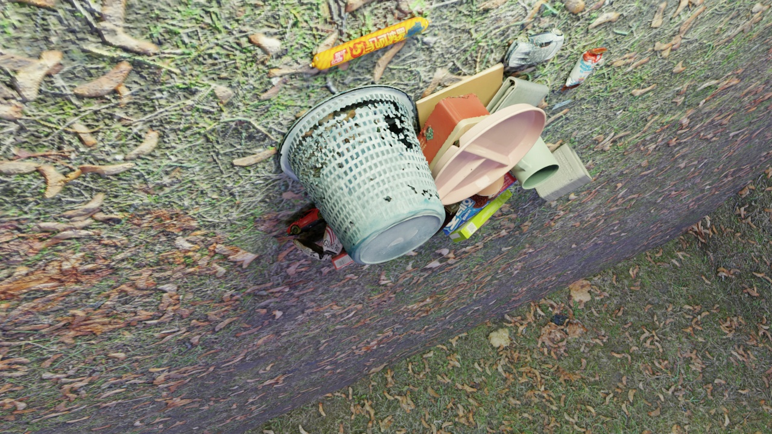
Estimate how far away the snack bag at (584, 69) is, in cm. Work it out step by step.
Endpoints: (561, 90), (606, 48)
Real span ≈ 10.7 cm
Span in pixels = sqrt((606 - 561)^2 + (90 - 48)^2) = 62 px
Focal length ≈ 550 px
Depth = focal length * real span / span in pixels = 550 * 10.7 / 62 = 94.9 cm
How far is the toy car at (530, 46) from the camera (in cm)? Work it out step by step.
Endpoints: (505, 55), (563, 42)
Real span ≈ 9.1 cm
Span in pixels = sqrt((563 - 505)^2 + (55 - 42)^2) = 59 px
Depth = focal length * real span / span in pixels = 550 * 9.1 / 59 = 84.8 cm
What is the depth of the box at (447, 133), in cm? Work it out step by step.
Endpoints: (422, 152), (477, 97)
Real span ≈ 12.8 cm
Span in pixels = sqrt((477 - 422)^2 + (152 - 97)^2) = 78 px
Depth = focal length * real span / span in pixels = 550 * 12.8 / 78 = 90.3 cm
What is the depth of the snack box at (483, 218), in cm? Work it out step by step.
Endpoints: (453, 241), (511, 194)
Real span ≈ 17.5 cm
Span in pixels = sqrt((511 - 453)^2 + (241 - 194)^2) = 75 px
Depth = focal length * real span / span in pixels = 550 * 17.5 / 75 = 128.3 cm
